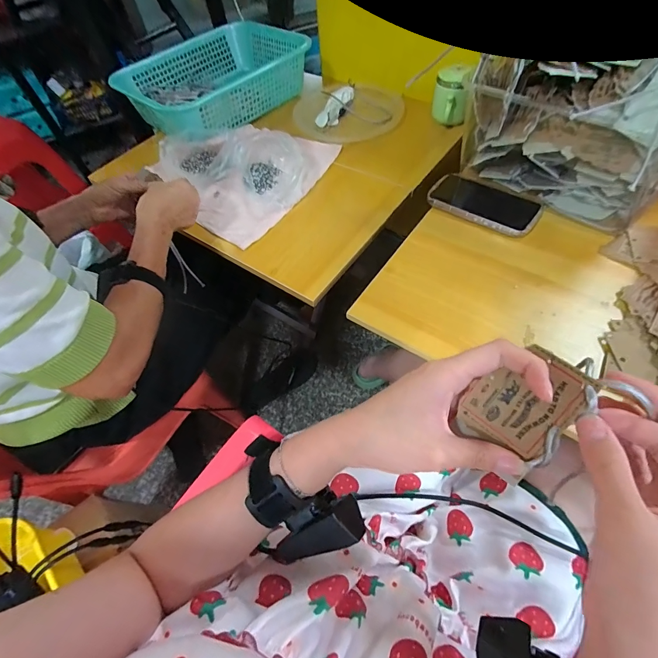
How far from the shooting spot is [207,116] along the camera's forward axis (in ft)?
2.303

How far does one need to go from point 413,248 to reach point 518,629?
41.7 cm

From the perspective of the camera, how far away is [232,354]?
104.0cm

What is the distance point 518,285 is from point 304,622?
43.0 cm

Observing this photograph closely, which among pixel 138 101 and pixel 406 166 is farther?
pixel 138 101

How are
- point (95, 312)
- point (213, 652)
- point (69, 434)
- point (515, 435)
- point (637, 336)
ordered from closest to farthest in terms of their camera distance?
point (213, 652), point (515, 435), point (95, 312), point (637, 336), point (69, 434)

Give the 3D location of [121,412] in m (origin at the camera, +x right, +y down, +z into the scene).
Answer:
(-0.312, 0.126, 0.526)

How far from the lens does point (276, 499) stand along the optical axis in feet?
0.816

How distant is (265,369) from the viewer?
1.031m

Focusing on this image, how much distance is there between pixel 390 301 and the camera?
18.68 inches

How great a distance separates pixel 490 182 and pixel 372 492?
514 millimetres

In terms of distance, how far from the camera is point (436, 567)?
378 millimetres

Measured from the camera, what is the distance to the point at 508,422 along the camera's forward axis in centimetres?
22.4

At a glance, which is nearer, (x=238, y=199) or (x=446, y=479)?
(x=446, y=479)

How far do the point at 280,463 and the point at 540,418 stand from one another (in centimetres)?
17.4

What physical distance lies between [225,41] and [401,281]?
34.44 inches

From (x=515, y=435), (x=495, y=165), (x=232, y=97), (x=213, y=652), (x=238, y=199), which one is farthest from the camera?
(x=232, y=97)

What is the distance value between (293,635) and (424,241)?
1.508 ft

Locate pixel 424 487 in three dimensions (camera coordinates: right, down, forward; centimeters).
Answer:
(10.9, 18.1, 39.9)

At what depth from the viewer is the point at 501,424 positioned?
227mm

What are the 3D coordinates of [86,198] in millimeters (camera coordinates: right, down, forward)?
(-390, -209, 562)

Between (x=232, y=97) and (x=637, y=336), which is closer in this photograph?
(x=637, y=336)

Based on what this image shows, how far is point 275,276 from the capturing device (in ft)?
1.804
